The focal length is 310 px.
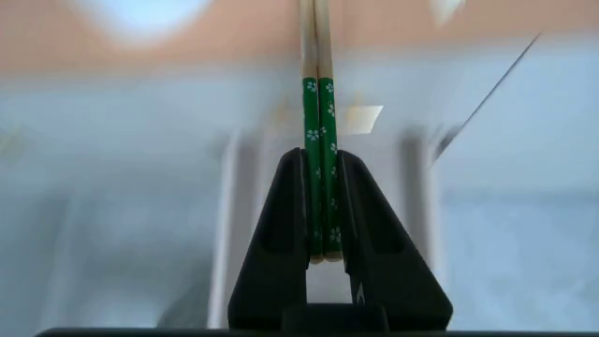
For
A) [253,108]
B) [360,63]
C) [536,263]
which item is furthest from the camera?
[536,263]

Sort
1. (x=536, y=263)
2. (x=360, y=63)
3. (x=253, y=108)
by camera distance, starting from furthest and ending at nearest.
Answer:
(x=536, y=263), (x=253, y=108), (x=360, y=63)

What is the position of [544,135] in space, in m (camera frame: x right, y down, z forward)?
(0.425, -0.054, 0.526)

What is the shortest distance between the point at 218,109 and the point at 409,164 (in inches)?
14.53

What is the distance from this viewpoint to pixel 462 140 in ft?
1.803

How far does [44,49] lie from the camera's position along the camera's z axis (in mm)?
319

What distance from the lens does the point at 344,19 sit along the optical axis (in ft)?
0.894

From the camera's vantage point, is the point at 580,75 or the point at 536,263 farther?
the point at 536,263

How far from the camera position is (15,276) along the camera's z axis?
978 mm

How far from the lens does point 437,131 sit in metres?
0.505

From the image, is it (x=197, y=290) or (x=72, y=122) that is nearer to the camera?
(x=72, y=122)

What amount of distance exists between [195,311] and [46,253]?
0.583 m

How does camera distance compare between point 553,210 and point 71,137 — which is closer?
point 71,137

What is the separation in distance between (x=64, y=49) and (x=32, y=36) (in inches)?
1.85

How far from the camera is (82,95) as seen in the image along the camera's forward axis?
1.298 ft

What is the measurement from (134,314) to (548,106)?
48.74 inches

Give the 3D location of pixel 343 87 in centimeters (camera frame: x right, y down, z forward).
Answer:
(5.2, -9.3, 36.1)

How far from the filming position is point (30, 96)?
397 mm

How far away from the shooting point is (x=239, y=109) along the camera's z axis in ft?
1.432

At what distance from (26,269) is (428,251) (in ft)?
4.099

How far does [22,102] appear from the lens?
0.413 metres

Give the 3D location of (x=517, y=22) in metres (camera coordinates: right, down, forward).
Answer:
(0.184, -0.121, 0.256)

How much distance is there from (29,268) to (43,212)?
0.615 ft
